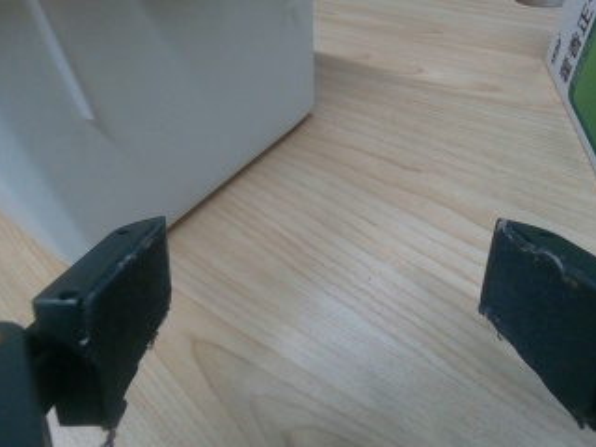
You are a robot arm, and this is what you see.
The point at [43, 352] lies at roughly 6.2cm from the camera.
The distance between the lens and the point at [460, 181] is 19.1cm.
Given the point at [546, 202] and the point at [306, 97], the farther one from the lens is the point at [306, 97].
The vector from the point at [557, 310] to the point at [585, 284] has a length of 0.8cm.
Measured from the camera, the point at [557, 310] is 7.4cm away.
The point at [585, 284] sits 6.8cm from the camera.
